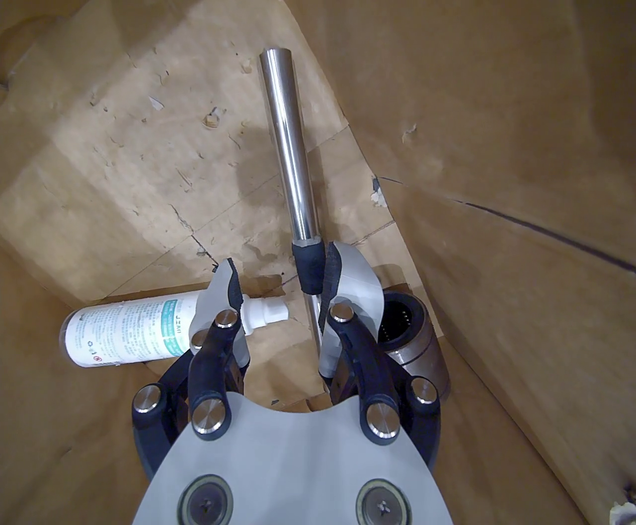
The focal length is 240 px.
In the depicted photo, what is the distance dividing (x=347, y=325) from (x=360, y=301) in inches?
0.52

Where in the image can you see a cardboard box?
(497, 125)

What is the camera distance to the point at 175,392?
0.242ft

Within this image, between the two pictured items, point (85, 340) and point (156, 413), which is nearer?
point (156, 413)

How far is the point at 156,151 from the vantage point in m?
0.123

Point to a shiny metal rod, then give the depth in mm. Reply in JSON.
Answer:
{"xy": [291, 163], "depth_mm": 114}

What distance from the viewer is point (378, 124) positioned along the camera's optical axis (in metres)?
0.091

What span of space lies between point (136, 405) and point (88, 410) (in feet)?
0.409

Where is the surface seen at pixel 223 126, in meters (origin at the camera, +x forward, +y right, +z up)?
(0.120, -0.041, 0.067)

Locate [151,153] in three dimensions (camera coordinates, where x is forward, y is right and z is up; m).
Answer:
(0.123, -0.079, 0.054)

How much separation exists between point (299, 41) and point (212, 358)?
0.457ft

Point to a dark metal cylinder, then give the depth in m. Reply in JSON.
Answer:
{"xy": [412, 332], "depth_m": 0.137}

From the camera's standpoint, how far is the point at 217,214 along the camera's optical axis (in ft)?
0.460

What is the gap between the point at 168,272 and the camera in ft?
0.507

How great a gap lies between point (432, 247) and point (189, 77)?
0.142m

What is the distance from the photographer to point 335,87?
0.110 metres

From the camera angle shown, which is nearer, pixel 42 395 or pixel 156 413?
pixel 156 413

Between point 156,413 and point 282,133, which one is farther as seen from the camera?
point 282,133

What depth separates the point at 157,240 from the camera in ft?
0.473

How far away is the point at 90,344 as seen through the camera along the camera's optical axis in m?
0.138

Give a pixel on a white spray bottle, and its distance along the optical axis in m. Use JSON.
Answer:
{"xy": [128, 330], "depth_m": 0.137}
